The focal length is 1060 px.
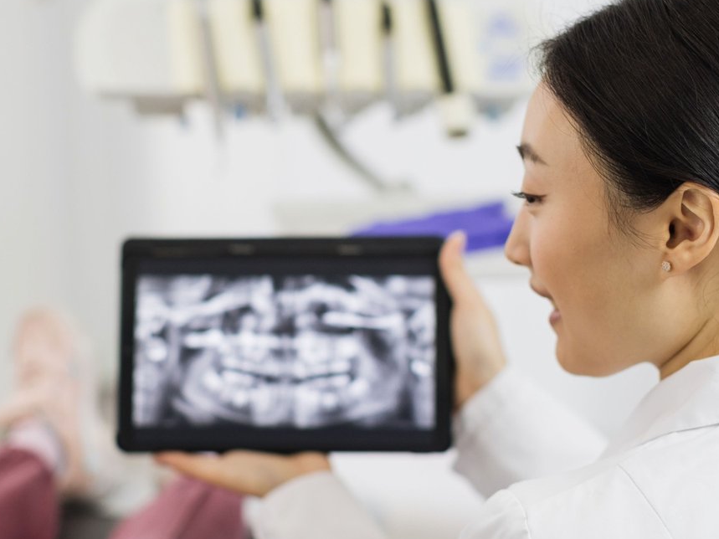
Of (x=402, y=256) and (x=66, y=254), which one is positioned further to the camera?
(x=66, y=254)

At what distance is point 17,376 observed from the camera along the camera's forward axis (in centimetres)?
209

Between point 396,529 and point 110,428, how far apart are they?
1.95 ft

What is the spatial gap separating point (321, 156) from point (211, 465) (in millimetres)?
1394

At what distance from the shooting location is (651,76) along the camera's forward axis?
769mm

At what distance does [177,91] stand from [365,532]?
55 centimetres

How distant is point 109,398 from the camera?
2322mm

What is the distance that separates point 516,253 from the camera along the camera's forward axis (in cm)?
92

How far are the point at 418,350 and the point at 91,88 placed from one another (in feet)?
1.57

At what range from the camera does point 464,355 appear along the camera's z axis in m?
1.16

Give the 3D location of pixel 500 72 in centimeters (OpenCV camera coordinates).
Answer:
(17, -24, 129)

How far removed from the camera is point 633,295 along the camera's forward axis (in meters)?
0.82

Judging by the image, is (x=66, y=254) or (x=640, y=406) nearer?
(x=640, y=406)

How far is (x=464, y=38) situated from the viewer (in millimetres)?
1291

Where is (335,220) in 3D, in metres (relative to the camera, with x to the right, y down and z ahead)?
(-0.03, -0.07, 1.43)

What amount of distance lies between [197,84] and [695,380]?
70 cm

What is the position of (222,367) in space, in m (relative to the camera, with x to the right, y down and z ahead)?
(-0.15, 0.11, 1.13)

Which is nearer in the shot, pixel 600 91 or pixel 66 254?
pixel 600 91

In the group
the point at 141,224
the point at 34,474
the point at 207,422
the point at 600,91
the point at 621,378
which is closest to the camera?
the point at 600,91

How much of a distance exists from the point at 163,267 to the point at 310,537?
321mm

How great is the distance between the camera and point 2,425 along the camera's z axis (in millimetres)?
1907

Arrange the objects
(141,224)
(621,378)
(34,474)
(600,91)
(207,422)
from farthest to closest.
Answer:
1. (141,224)
2. (621,378)
3. (34,474)
4. (207,422)
5. (600,91)

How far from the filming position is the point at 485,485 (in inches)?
46.1
